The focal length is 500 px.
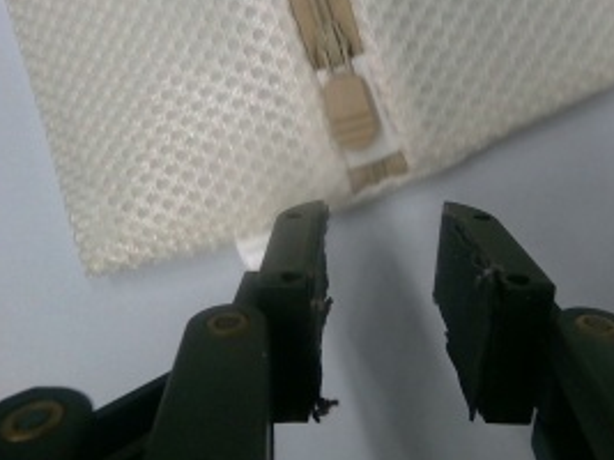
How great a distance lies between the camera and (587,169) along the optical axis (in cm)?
12.7

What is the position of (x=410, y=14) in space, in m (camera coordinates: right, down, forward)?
(0.027, -0.056, 0.127)

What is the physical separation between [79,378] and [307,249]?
97 mm

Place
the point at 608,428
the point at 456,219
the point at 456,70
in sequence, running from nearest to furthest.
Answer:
the point at 608,428 < the point at 456,219 < the point at 456,70

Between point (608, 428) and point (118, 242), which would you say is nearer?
point (608, 428)

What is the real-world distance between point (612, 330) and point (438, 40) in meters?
0.088

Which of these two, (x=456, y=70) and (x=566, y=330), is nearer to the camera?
(x=566, y=330)

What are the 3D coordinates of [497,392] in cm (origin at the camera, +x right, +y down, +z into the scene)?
(2.8, 2.4, 7.3)

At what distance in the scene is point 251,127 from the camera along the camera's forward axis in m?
0.133

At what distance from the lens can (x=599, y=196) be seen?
0.416 ft

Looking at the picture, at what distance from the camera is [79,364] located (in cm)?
14.4

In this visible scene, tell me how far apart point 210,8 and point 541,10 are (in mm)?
87

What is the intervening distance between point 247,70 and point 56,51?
0.056 metres

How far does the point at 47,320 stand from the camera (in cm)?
14.5

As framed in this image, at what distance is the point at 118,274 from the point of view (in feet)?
0.468

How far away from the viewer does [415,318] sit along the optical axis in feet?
0.435

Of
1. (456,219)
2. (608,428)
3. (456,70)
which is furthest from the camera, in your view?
(456,70)

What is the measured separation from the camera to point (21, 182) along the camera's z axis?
147 mm

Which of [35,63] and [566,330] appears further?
[35,63]

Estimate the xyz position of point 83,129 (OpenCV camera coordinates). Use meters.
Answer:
(-0.062, -0.028, 0.142)

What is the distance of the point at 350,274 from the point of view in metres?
0.135

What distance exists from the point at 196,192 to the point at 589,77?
0.108 meters

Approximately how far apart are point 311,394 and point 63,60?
120 mm
